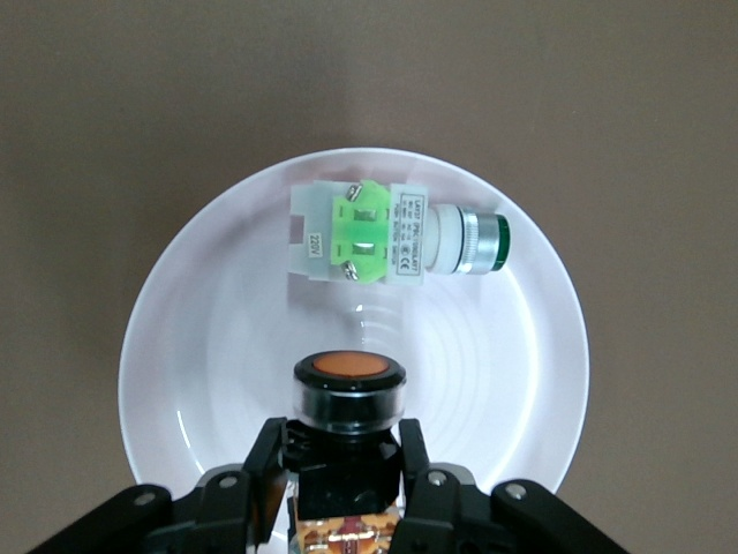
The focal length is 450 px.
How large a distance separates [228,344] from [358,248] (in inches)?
2.58

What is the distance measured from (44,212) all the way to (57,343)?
4.9 centimetres

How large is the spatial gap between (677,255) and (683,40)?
0.321 feet

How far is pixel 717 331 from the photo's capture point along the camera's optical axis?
0.216m

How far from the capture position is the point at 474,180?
17.2cm

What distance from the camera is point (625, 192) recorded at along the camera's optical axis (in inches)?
7.98

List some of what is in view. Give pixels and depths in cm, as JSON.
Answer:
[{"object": "pink plate", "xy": [173, 345], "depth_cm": 16.9}, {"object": "orange switch", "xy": [348, 386], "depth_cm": 12.6}]

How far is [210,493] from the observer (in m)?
0.111

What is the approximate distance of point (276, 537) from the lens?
17.2cm

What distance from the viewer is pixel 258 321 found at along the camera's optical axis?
0.176m

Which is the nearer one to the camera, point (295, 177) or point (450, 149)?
point (295, 177)

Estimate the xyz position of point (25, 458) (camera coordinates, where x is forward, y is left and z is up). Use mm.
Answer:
(169, 132, -69)

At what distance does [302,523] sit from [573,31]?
0.715 ft

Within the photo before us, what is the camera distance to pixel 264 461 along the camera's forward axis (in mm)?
129

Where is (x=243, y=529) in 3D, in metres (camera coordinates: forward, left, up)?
(0.090, 0.026, -0.051)

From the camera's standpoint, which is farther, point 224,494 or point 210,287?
point 210,287

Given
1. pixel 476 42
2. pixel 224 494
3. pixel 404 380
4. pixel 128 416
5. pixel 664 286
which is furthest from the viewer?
pixel 664 286

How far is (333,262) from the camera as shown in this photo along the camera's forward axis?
0.514 feet
